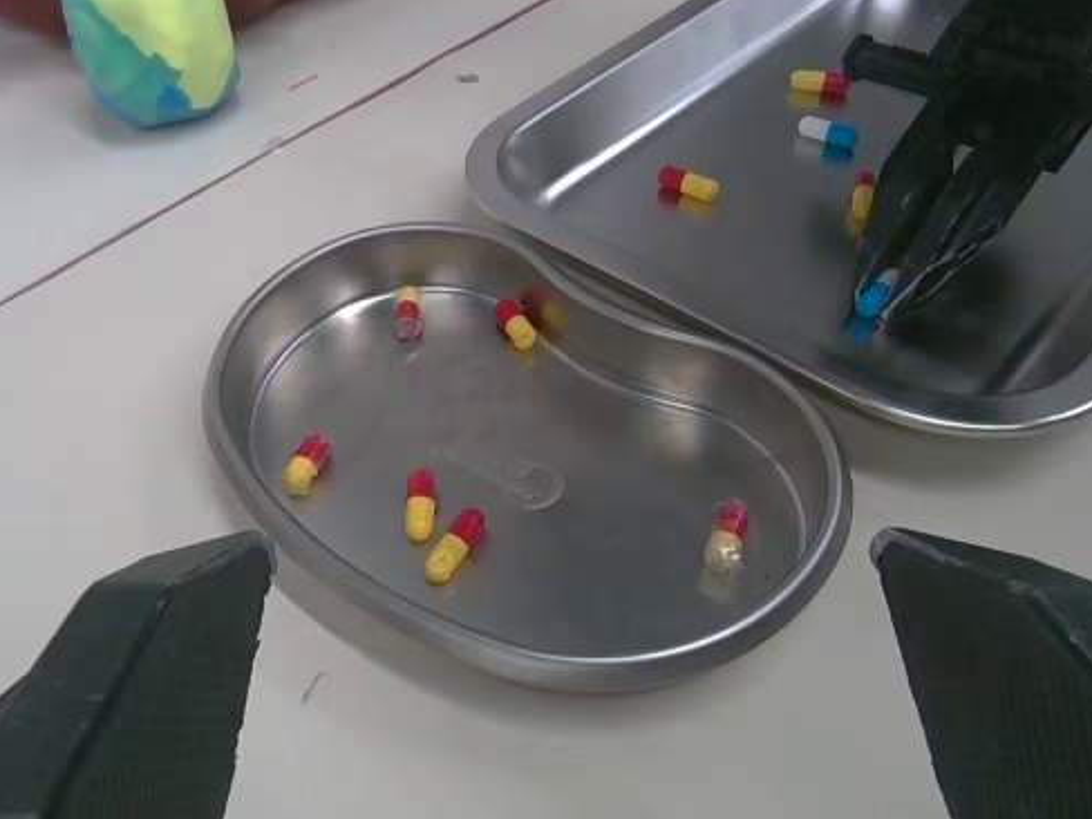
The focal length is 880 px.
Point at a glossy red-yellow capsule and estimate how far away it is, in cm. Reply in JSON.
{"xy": [464, 535], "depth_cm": 22.0}
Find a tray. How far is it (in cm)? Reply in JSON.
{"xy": [598, 444], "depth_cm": 24.1}
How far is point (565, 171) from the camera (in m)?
0.322
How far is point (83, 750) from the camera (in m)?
0.060
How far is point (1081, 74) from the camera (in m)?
0.239
